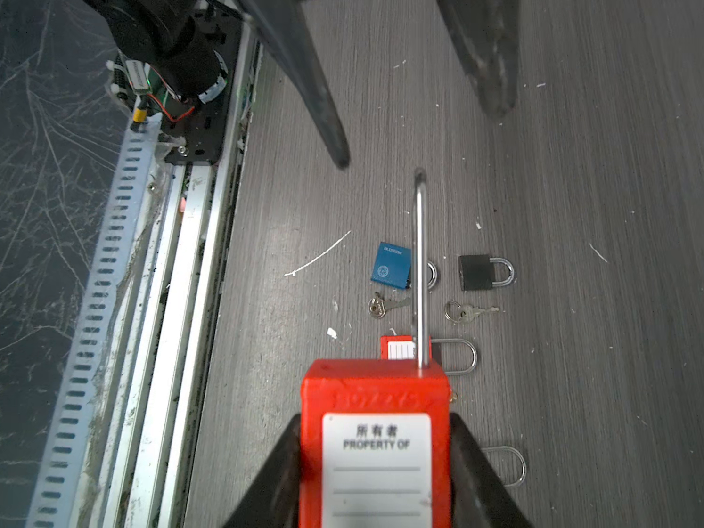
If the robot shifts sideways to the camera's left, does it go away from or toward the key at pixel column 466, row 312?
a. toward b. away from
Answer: b. away from
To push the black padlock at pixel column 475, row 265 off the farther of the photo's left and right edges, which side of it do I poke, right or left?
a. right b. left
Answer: a. right
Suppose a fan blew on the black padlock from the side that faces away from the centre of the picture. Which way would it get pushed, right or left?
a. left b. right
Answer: a. left
